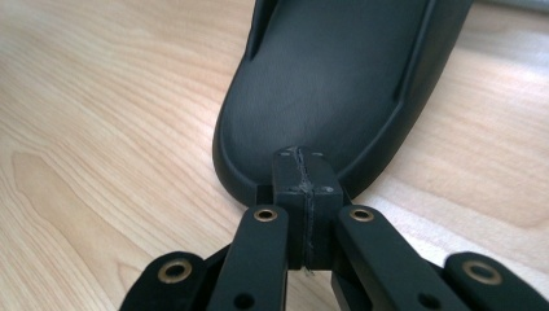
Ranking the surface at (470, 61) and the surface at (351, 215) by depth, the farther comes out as the surface at (470, 61).
